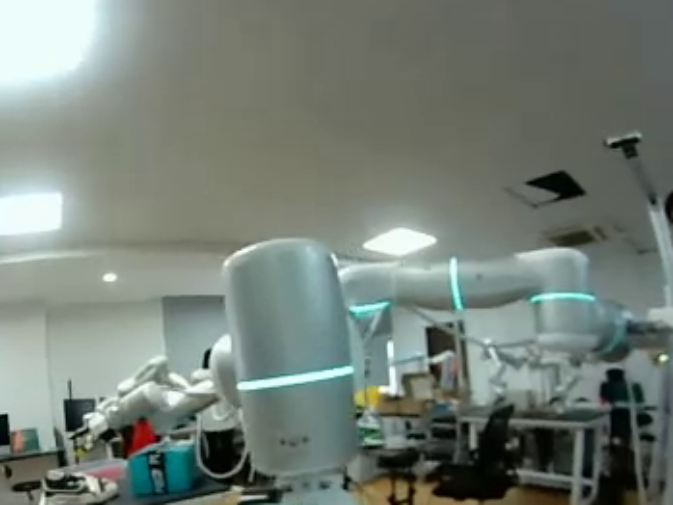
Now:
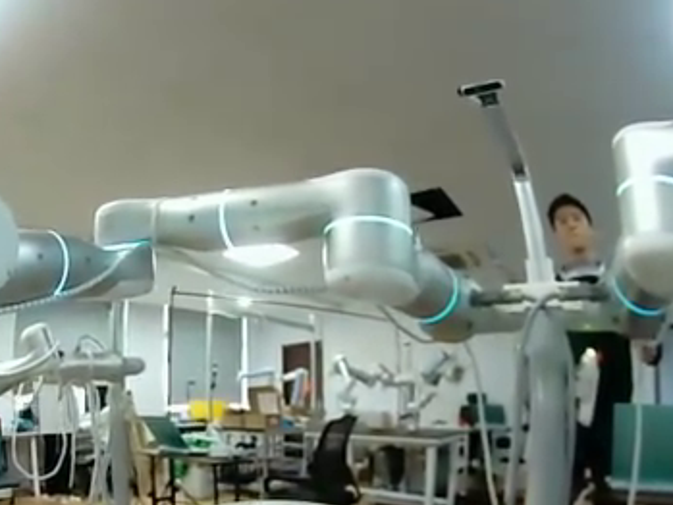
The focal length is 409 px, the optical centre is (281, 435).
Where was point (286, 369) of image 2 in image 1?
[432, 351]
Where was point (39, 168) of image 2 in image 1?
[176, 185]
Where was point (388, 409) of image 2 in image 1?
[533, 388]
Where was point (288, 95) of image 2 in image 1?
[411, 99]
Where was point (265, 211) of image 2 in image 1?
[487, 282]
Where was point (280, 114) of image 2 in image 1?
[407, 117]
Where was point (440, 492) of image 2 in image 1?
[586, 472]
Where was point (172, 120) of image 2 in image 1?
[304, 131]
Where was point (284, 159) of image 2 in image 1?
[415, 156]
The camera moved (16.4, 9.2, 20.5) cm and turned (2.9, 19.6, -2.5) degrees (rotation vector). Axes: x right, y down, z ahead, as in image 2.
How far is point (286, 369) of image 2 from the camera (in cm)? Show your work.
Same point in image 1: (432, 351)
Lens distortion: too large to triangulate
Estimated depth ~ 509.4 cm
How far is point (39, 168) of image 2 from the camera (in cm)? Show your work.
Same point in image 1: (176, 185)
Lens distortion: too large to triangulate
Estimated depth ~ 196.3 cm
